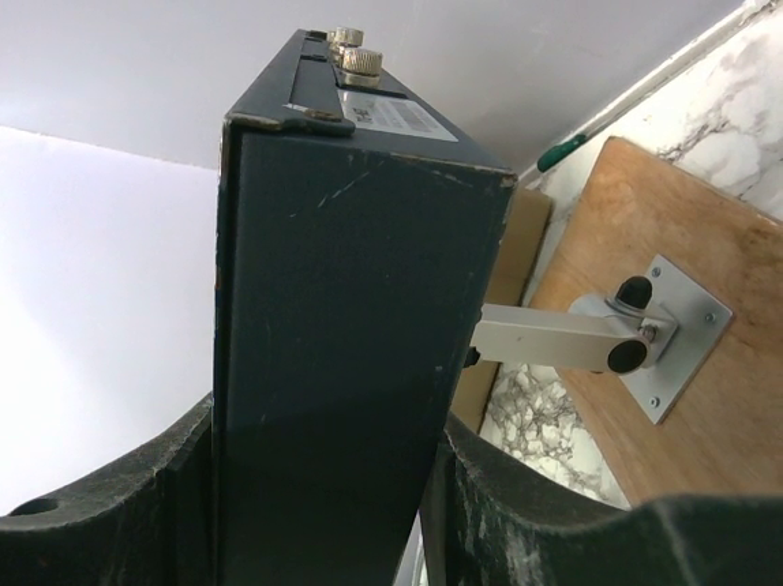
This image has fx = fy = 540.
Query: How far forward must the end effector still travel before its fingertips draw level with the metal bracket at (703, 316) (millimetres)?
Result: 166 millimetres.
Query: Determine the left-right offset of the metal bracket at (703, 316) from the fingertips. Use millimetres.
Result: 255 millimetres to the right.
